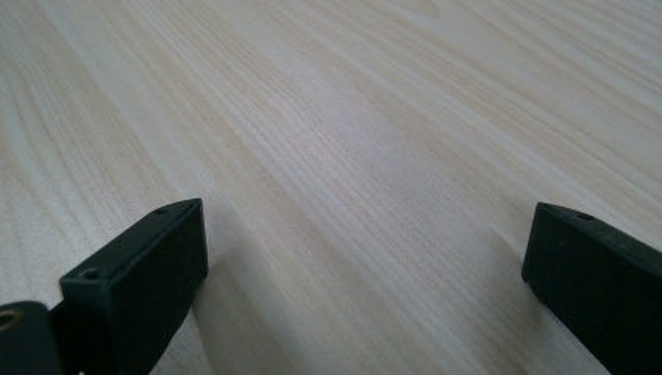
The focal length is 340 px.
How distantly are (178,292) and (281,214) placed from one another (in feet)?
0.13

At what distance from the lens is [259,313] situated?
9.2cm

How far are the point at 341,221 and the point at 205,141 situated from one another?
0.182 ft

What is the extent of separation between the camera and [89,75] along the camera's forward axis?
0.13m

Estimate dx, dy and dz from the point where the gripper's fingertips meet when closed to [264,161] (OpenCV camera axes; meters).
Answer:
(-0.031, -0.015, 0.002)

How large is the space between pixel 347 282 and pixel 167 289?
0.05 meters

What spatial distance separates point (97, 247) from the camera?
0.10 meters

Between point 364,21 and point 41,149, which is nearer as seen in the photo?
point 41,149

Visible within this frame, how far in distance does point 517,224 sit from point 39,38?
20.0 centimetres

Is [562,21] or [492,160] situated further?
[562,21]

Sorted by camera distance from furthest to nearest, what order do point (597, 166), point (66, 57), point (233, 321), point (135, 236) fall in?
point (66, 57) → point (597, 166) → point (233, 321) → point (135, 236)

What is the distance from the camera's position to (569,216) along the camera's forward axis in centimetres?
7.2

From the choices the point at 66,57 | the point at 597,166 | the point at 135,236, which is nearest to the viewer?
the point at 135,236

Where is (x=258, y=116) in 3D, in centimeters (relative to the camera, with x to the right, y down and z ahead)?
(-2.6, -2.6, 12.3)

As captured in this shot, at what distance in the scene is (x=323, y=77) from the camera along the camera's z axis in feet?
0.43

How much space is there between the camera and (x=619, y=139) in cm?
11.8

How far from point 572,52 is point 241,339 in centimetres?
16.3

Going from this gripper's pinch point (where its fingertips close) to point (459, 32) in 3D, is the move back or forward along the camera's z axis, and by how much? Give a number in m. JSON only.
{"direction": "forward", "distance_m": 0.031}

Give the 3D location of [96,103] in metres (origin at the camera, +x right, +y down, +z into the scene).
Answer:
(-0.088, -0.031, 0.126)

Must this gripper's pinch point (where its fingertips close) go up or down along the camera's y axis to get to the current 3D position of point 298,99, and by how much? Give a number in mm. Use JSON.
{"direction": "up", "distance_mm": 39}

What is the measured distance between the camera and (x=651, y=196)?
4.22 inches

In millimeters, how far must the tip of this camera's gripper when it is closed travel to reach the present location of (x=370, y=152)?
19

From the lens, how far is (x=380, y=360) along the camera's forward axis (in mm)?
86

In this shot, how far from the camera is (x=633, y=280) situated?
0.06m

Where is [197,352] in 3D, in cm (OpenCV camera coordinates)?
(-3.4, 4.3, 8.7)

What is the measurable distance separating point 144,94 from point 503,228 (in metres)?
0.14

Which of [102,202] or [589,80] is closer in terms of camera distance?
[102,202]
